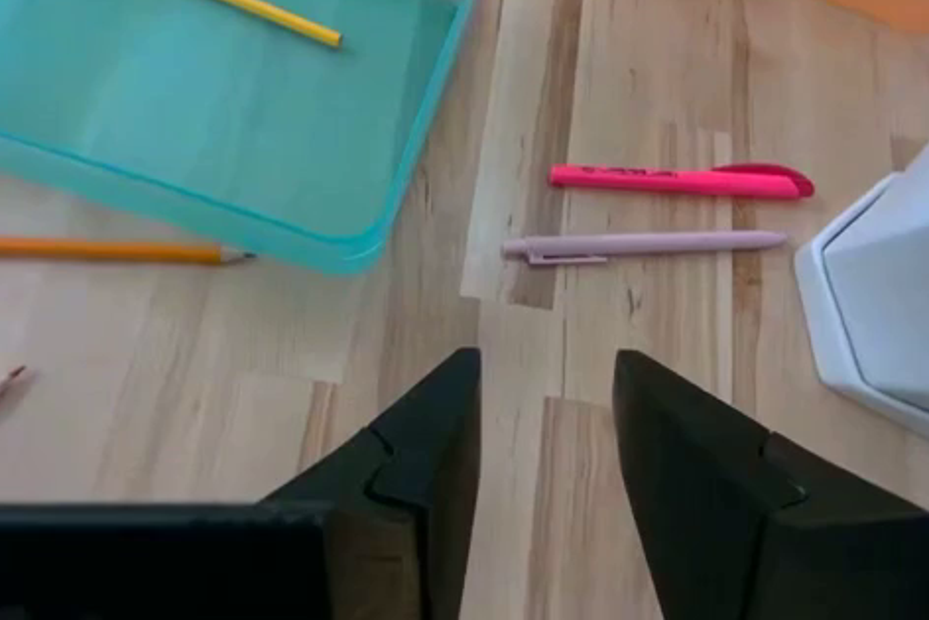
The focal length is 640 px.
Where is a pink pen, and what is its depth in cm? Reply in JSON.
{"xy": [546, 248], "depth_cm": 30.4}
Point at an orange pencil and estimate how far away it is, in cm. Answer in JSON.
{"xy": [8, 247], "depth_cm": 27.2}
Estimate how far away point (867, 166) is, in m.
0.348
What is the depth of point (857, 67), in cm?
36.9
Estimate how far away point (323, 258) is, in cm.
26.2
